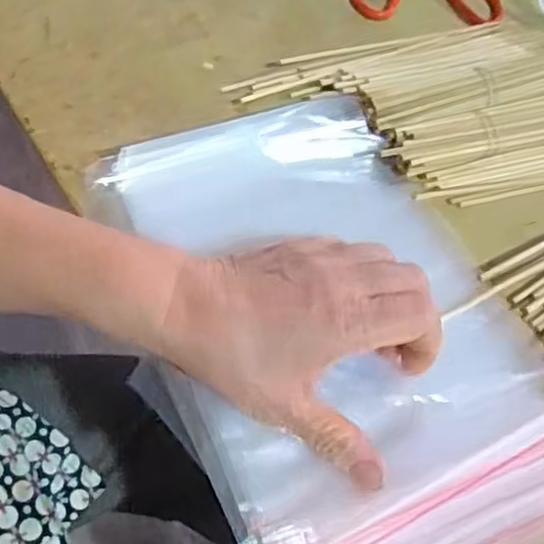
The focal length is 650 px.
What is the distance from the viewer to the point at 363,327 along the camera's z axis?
312 mm

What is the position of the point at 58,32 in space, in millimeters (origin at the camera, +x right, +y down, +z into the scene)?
(-153, -171, 442)

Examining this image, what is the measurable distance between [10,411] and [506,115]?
42.4cm

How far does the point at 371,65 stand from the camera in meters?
0.46

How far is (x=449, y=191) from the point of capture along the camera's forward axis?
16.65 inches

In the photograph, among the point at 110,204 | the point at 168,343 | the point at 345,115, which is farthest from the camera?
the point at 345,115

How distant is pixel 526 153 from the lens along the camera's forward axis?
445 millimetres

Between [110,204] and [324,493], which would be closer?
[324,493]

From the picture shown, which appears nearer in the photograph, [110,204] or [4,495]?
[110,204]

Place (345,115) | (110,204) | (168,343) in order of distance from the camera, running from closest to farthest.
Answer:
(168,343)
(110,204)
(345,115)

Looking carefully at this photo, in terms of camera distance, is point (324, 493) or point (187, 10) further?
point (187, 10)

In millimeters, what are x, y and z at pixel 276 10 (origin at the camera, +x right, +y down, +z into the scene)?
(1, -196, 488)

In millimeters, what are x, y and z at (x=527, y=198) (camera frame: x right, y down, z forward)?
(158, -47, 438)

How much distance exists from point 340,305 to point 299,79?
0.653ft

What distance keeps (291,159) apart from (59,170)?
5.73 inches

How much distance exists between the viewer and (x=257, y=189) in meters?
0.41

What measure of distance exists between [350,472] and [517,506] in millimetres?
79

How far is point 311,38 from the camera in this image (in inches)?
18.53

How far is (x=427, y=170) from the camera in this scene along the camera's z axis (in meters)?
0.42

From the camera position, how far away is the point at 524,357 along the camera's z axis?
14.57 inches

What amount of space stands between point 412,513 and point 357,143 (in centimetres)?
22.4

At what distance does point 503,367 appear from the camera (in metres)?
0.36

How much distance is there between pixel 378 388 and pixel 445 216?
12.6 centimetres
